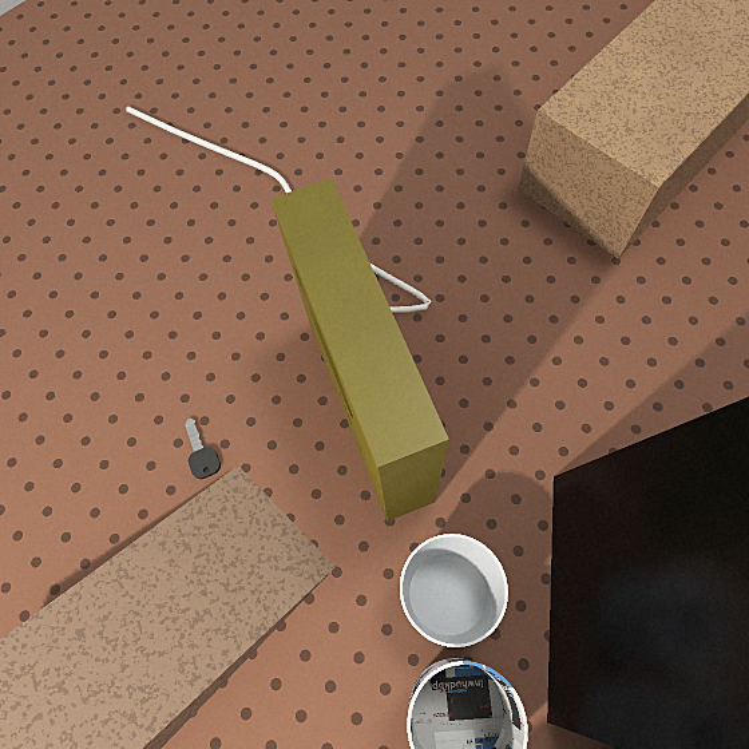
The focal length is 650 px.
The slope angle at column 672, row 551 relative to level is 76 deg.
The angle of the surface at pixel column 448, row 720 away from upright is 90 deg.
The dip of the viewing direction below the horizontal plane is 68 deg.
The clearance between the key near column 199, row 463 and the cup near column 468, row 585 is 13.7 cm.
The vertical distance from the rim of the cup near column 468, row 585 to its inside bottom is 4.7 cm.
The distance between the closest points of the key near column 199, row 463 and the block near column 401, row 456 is 8.6 cm.
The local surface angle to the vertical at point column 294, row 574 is 69 deg.
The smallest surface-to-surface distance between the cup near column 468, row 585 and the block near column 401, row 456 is 2.5 cm.
